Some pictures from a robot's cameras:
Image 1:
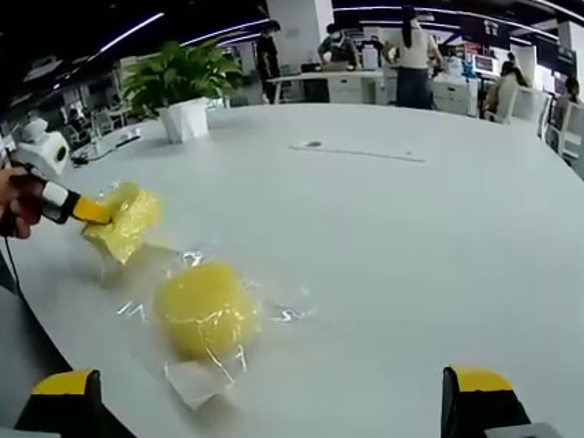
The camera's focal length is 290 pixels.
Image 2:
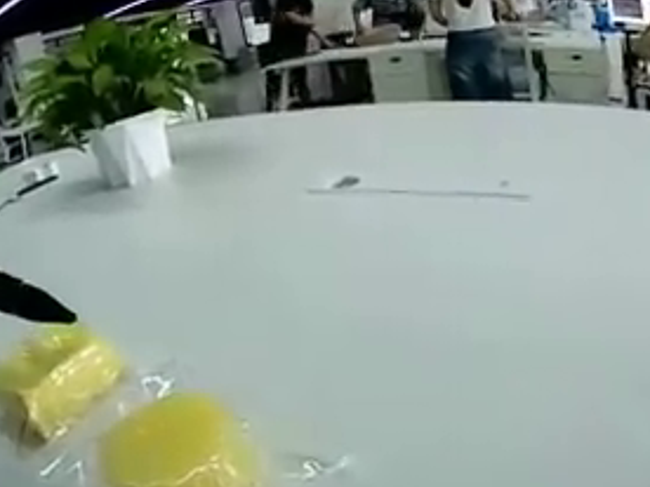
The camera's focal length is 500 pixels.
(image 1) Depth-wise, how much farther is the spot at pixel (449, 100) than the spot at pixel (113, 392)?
233.2 cm
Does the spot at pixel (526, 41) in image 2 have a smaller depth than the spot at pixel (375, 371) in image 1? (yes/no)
no
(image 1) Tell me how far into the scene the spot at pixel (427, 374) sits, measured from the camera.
16.6 cm
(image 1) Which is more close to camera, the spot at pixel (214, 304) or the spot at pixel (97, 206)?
the spot at pixel (214, 304)
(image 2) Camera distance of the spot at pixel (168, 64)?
84.3 cm
